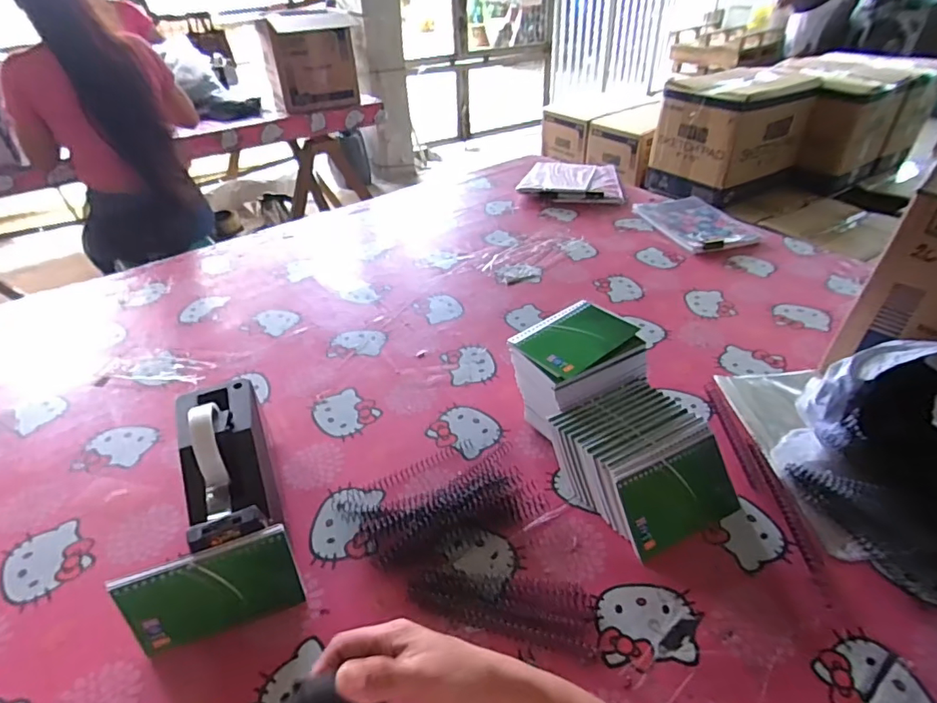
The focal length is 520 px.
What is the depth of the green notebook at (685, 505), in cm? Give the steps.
Edge pixels: (627, 523), (727, 473)
True size ≈ 11.1 cm
Size in the image = √((727 - 627)² + (523 - 473)²) = 112 px
Depth = focal length · true size / size in the image = 520 · 11.1 / 112 = 51.5 cm
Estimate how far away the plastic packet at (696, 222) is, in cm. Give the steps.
Edge pixels: (633, 206), (760, 240)
True size ≈ 27.3 cm
Size in the image = √((760 - 633)² + (240 - 206)²) = 131 px
Depth = focal length · true size / size in the image = 520 · 27.3 / 131 = 108.4 cm
